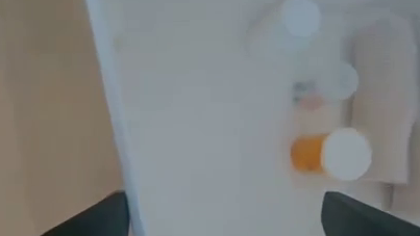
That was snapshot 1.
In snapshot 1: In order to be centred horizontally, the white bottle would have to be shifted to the left.
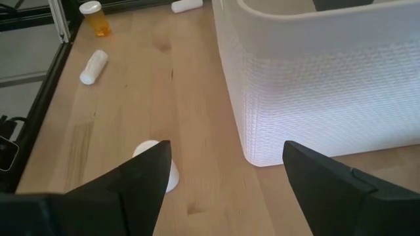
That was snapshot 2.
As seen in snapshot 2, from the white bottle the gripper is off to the right.
